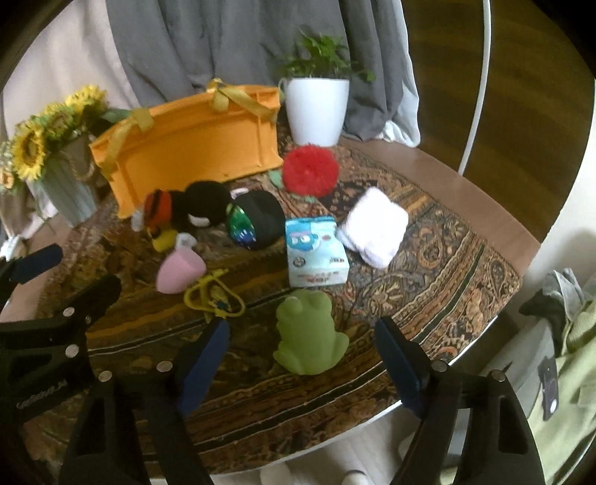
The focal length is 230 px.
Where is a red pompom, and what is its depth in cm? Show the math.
Location: (311, 169)
Edge pixels: (282, 168), (338, 172)
Size in pixels = √((338 − 282)² + (172 − 168)²) = 56 px
True size ≈ 7.3 cm
Distance = focal length × true size / size in pixels = 230 × 7.3 / 56 = 30.0 cm
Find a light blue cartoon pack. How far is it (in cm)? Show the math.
Location: (317, 260)
Edge pixels: (287, 254), (344, 249)
Size in pixels = √((344 − 287)² + (254 − 249)²) = 57 px
True size ≈ 5.1 cm
Distance = focal length × true size / size in pixels = 230 × 5.1 / 57 = 20.6 cm
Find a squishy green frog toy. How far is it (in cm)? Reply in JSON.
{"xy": [311, 346], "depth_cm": 14.7}
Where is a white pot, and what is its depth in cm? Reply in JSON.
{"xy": [315, 102], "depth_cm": 37.5}
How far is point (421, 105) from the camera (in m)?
0.431
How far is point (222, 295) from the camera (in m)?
0.195
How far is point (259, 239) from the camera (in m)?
0.214
